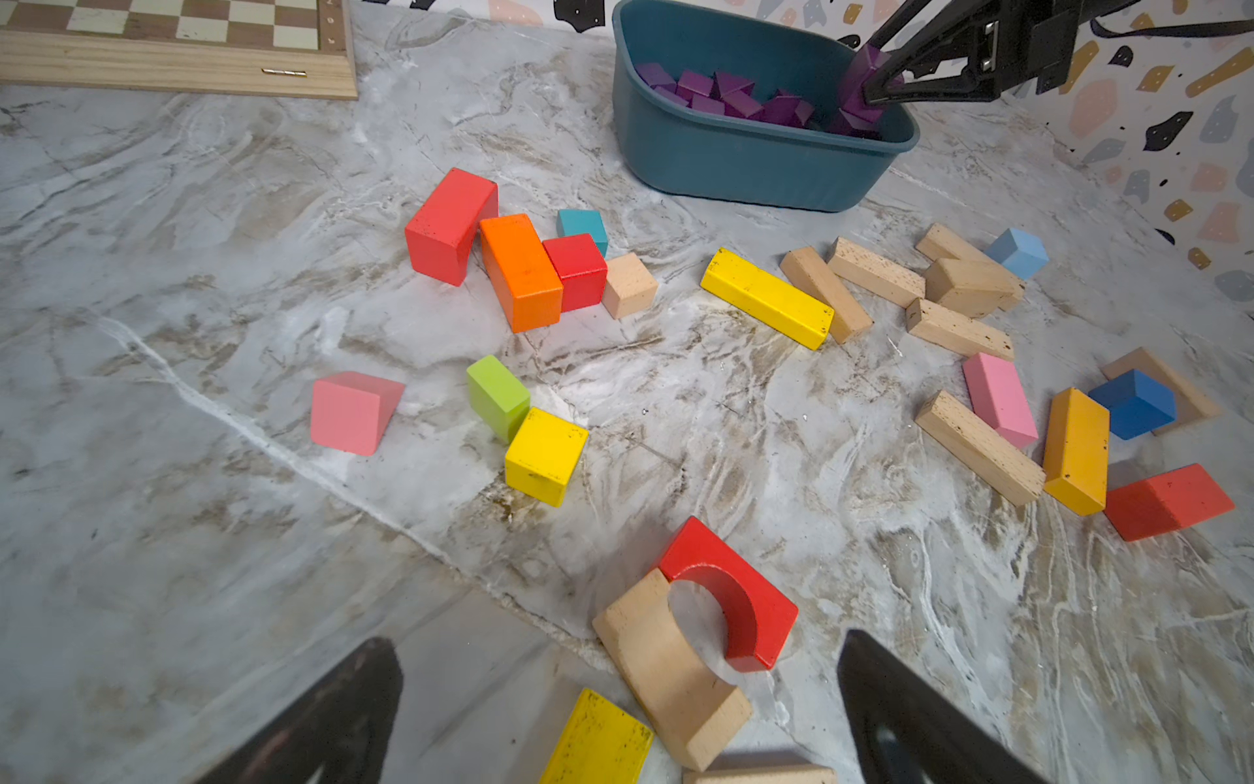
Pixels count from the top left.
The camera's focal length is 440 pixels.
width (the plain tan wooden cube near (629,295)): 3.2 centimeters
the plain tan wooden cube near (629,295) to the purple brick near (694,85) dist: 23.7 centimeters
more distant of the plain tan wooden cube near (629,295) / the red arch: the plain tan wooden cube
the purple brick near (694,85) z-depth: 38.0 centimeters
